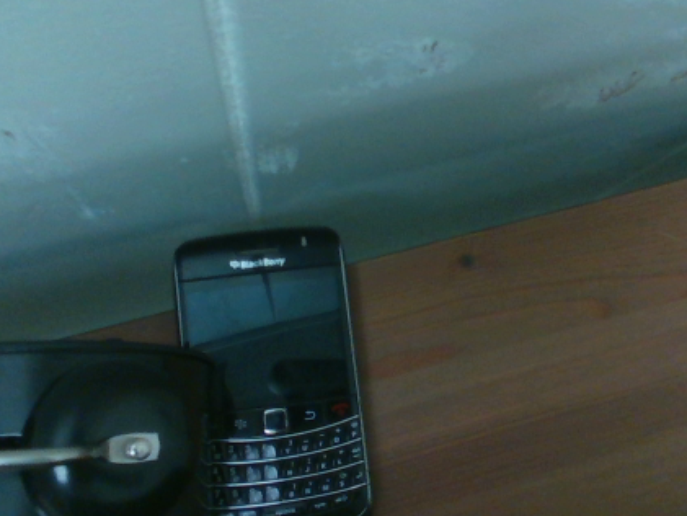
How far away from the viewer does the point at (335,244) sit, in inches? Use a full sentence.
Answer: The estimated depth of the point at (335,244) from the camera is 13.6 inches.
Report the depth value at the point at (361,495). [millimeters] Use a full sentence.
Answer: Relative to the camera, the point at (361,495) sits at a depth of 329 millimeters.
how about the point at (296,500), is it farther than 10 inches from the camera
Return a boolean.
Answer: True
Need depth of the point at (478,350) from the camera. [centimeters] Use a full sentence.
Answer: The point at (478,350) is at a depth of 34.6 centimeters.
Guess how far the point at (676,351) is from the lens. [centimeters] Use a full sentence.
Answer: Along the camera's viewing axis, the point at (676,351) is 35.0 centimeters out.
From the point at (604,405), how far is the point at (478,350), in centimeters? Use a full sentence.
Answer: The straight-line distance between the point at (604,405) and the point at (478,350) is 4.7 centimeters.
